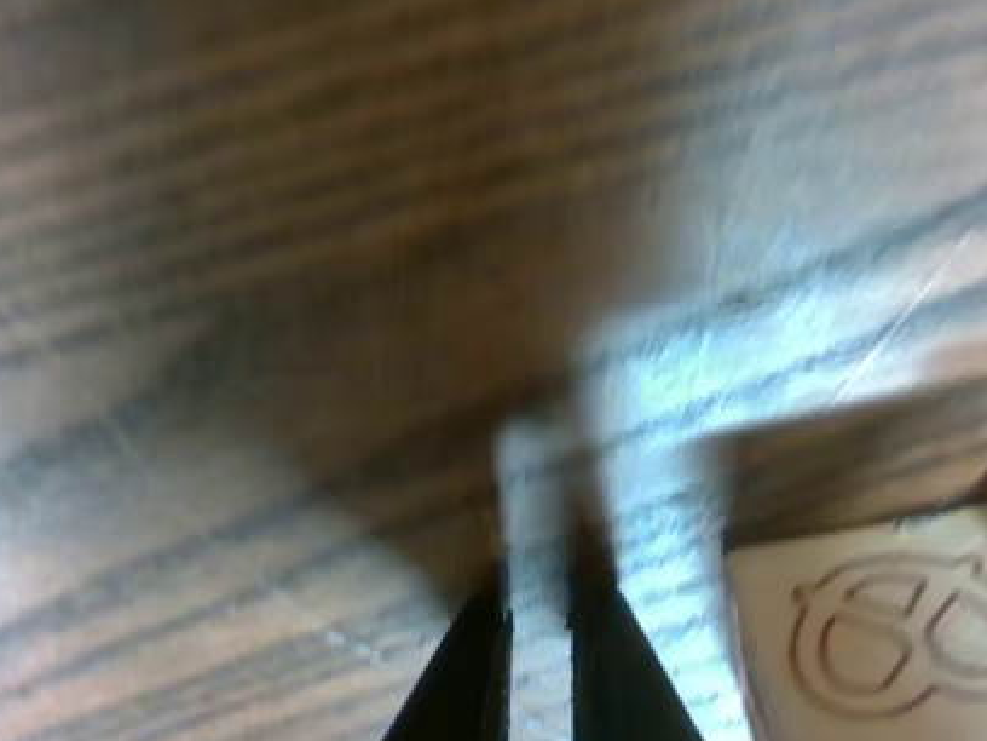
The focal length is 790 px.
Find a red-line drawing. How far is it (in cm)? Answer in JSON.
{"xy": [915, 628], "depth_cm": 7.8}
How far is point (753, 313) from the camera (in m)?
0.073
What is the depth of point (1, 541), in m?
0.085
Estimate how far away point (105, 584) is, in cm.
9.0
